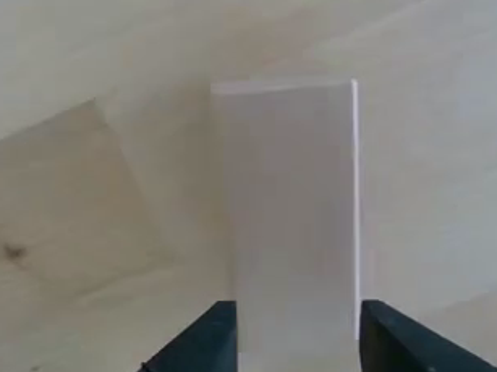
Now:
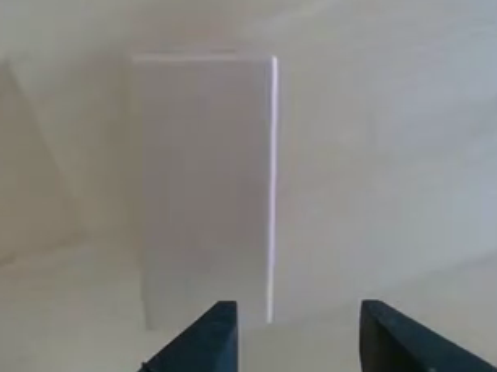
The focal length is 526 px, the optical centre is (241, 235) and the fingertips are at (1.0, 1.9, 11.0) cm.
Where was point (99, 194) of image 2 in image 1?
[185, 219]
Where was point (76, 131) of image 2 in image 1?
[162, 161]
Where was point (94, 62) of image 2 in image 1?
[177, 94]
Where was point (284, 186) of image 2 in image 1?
[369, 199]
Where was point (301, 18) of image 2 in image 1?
[380, 32]
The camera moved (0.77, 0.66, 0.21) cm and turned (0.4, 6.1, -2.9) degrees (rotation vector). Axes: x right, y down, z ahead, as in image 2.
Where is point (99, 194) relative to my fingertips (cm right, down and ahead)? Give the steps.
Match in image 1: (185, 219)
Lens distortion: small
Corrected for the turn = (185, 219) rotated by (-0.4, -6.1, 2.9) degrees = (128, 218)
Parallax in x = 128 - 99 = 29 px
Pixels from centre = 128 - 241 = -113 px
Depth = (focal length * move right - pixels from centre * move ahead) / parallax = (526 * 0.77 - (-113) * 0.21) / 29 = (405.02 - (-23.73)) / 29 = 428.75 / 29 = 14.8 cm
Right of the camera = (x - centre x) * depth / focal length = (99 - 241) * 14.8 / 526 = -4.0 cm
Down from the camera = (y - centre y) * depth / focal length = (194 - 235) * 14.8 / 526 = -1.2 cm
From the fingertips = (right, down, depth) - fingertips = (-4.0, -1.2, 14.8) - (1.0, 1.9, 11.0) = (-5.0, -3.1, 3.8) cm
Would closing now pinch that exact spot? no
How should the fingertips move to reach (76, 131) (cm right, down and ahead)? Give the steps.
Match in image 1: (162, 161)
Lens distortion: small
Corrected for the turn = (162, 161) rotated by (-0.4, -6.1, 2.9) degrees = (108, 158)
Parallax in x = 108 - 76 = 32 px
Pixels from centre = 108 - 241 = -133 px
Depth = (focal length * move right - pixels from centre * move ahead) / parallax = (526 * 0.77 - (-133) * 0.21) / 32 = (405.02 - (-27.93)) / 32 = 432.95 / 32 = 13.5 cm
Right of the camera = (x - centre x) * depth / focal length = (76 - 241) * 13.5 / 526 = -4.2 cm
Down from the camera = (y - centre y) * depth / focal length = (131 - 235) * 13.5 / 526 = -2.7 cm
From the fingertips = (right, down, depth) - fingertips = (-4.2, -2.7, 13.5) - (1.0, 1.9, 11.0) = (-5.2, -4.6, 2.5) cm
Would closing now pinch that exact spot? no
